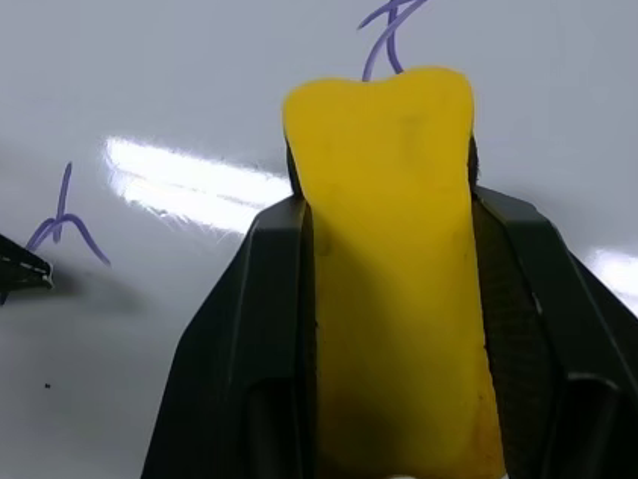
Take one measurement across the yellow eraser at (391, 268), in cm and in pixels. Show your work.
Physical size ≈ 6.4 cm
Endpoints: (376, 83), (409, 475)
Size in the image = √((409 - 376)² + (475 - 83)²) = 393 px
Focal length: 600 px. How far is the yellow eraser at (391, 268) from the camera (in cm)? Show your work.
Distance from the camera = focal length × physical size / size in the image = 600 × 6.4 / 393 = 9.8 cm
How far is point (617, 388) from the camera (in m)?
0.061
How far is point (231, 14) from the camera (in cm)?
18.1
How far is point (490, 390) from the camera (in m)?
0.088
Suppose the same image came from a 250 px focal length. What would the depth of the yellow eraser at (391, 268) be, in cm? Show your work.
Distance from the camera = focal length × physical size / size in the image = 250 × 6.4 / 393 = 4.1 cm
